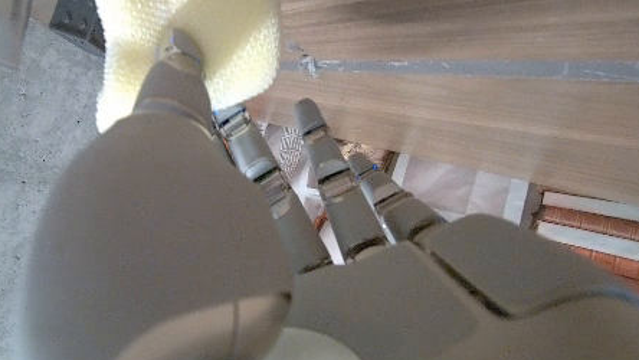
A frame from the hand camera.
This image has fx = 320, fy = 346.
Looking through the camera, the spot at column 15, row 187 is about 61.0 cm away.
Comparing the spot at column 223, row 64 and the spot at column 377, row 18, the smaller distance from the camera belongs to the spot at column 223, row 64.
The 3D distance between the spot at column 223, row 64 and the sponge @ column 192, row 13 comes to 2.0 cm.
